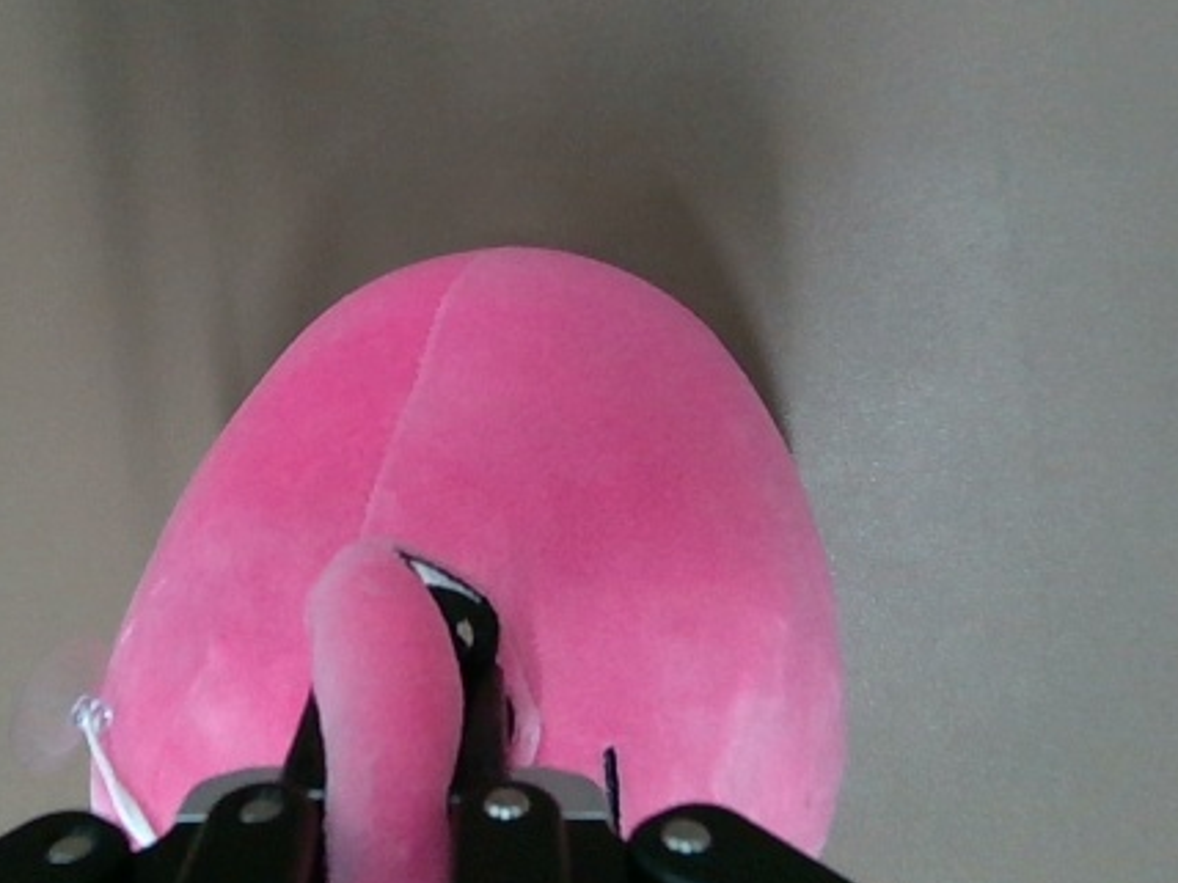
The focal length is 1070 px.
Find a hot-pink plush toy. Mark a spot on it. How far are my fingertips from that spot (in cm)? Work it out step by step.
Where the fingertips would meet: at (410, 722), depth: about 16.4 cm
Hot-pink plush toy: at (518, 413), depth: about 19.7 cm
Forward = object depth - fingertip depth = 19.7 - 16.4 = 3.3 cm
Right of the fingertips: about 1.8 cm
Down from the fingertips: about -4.5 cm
Total distance = sqrt(forward^2 + right^2 + down^2) = sqrt(3.3^2 + 1.8^2 + (-4.5)^2) = 5.9 cm
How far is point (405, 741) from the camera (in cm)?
12.9
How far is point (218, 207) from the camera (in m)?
0.320
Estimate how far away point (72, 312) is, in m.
0.337
